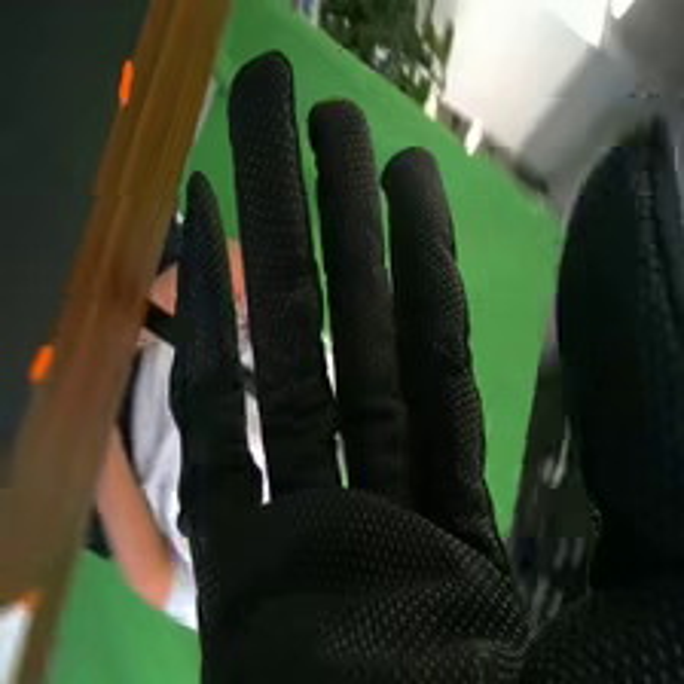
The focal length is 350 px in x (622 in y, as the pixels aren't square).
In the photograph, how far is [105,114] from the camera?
0.905 ft

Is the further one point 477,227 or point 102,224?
point 477,227

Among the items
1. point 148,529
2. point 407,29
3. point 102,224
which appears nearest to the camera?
point 102,224

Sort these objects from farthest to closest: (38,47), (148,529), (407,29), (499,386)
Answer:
(407,29)
(499,386)
(148,529)
(38,47)

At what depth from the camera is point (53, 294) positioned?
10.40 inches

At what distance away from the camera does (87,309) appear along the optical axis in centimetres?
30.5

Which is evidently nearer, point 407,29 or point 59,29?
point 59,29

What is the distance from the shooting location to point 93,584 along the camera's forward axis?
38.13 inches

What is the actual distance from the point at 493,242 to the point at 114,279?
104.6 centimetres

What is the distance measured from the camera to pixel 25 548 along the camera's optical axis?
0.956 feet

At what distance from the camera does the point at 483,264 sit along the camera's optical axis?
1087mm

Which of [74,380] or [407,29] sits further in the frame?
[407,29]

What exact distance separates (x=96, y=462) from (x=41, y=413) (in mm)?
102

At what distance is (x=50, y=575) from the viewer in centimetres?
32.8

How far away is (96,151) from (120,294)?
99mm

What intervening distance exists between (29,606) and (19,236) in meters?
0.203

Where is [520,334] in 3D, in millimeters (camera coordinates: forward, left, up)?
(1077, -549, 9)

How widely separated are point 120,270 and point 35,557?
0.528 ft

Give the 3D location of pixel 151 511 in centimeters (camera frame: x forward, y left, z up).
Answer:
(60.4, 34.3, -17.1)

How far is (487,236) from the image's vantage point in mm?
1100

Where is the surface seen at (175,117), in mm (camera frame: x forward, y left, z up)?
(380, 188, 139)

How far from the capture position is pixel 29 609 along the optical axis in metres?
0.308

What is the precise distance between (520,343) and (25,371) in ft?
3.725
